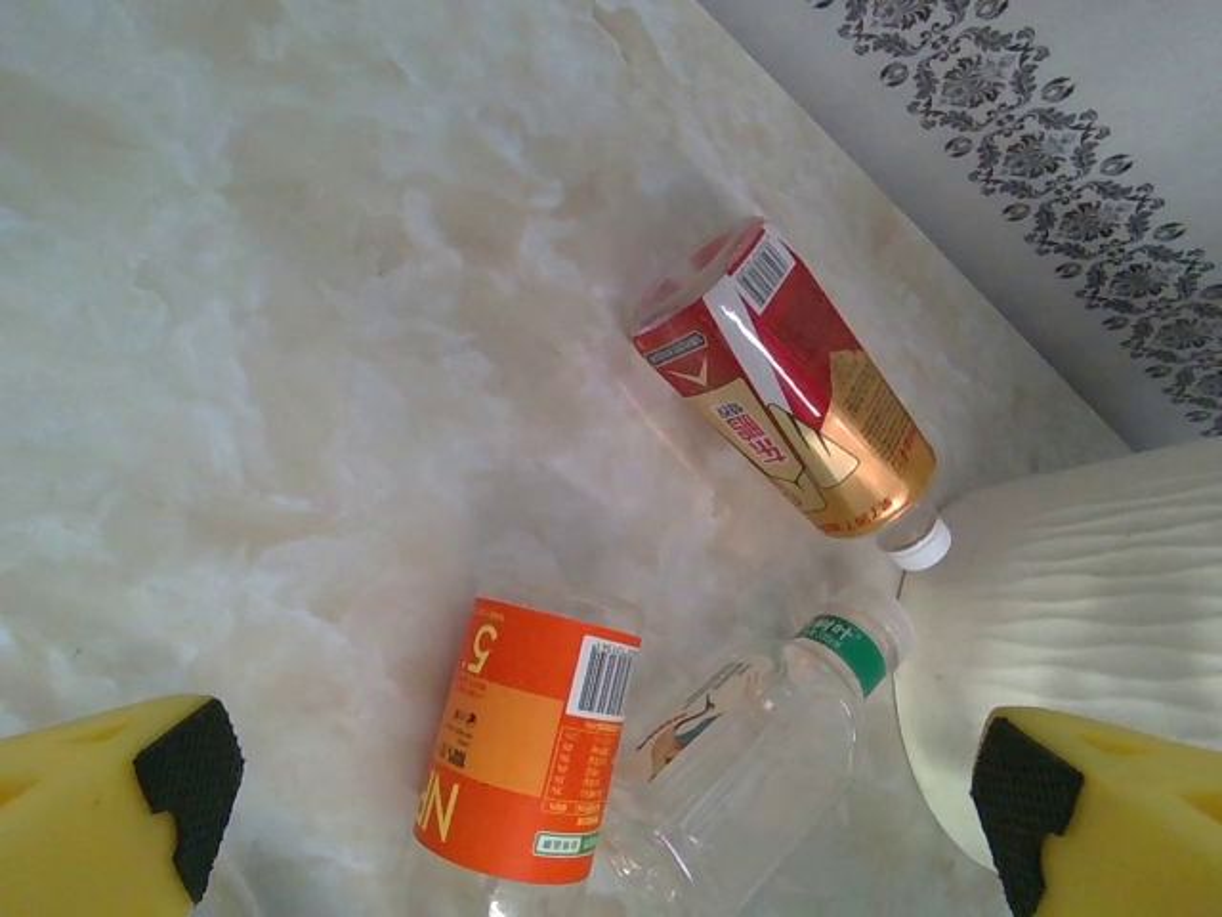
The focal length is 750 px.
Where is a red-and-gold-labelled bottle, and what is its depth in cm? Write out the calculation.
Location: (793, 402)
Edge pixels: (754, 463), (870, 357)
Span in the image = √((870 − 754)² + (463 − 357)²) = 157 px
Physical span ≈ 6.6 cm
Depth = focal length × physical span / span in the image = 750 × 6.6 / 157 = 31.5 cm
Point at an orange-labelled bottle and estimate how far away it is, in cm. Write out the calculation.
Location: (526, 746)
Edge pixels: (435, 740), (609, 776)
Span in the image = √((609 − 435)² + (776 − 740)²) = 178 px
Physical span ≈ 5.6 cm
Depth = focal length × physical span / span in the image = 750 × 5.6 / 178 = 23.6 cm
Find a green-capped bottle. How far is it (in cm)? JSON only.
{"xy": [736, 765], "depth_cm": 27.2}
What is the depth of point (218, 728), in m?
0.092
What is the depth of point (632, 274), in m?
0.344
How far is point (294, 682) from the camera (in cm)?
24.4
